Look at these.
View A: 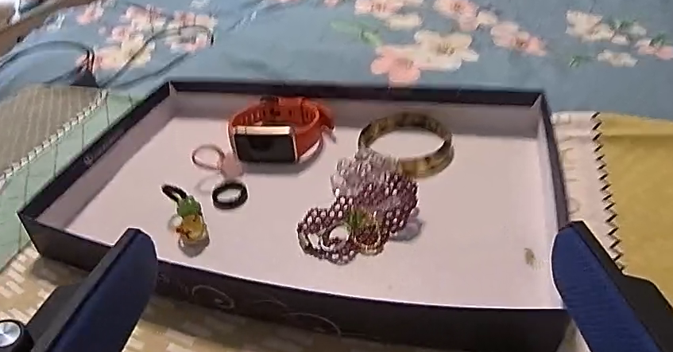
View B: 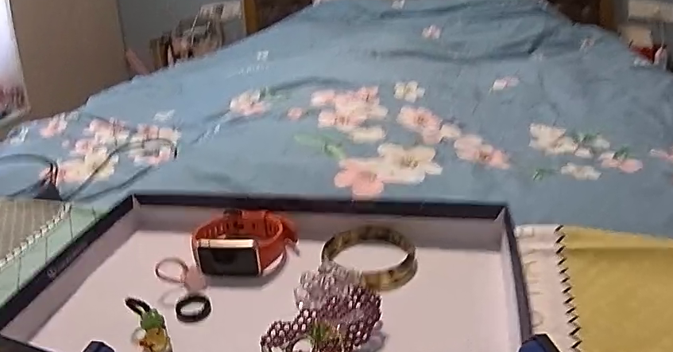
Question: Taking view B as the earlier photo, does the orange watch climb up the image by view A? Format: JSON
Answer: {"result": "yes"}

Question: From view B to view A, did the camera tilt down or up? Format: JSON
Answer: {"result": "down"}

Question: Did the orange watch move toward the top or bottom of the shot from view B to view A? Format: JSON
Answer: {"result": "top"}

